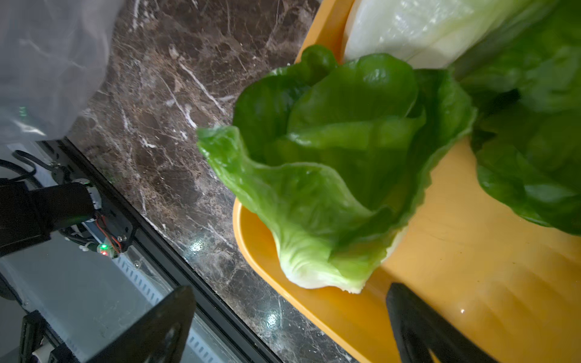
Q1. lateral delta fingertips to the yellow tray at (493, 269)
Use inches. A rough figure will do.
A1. right: 7

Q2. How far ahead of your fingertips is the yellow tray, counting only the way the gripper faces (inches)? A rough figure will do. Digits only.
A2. 3

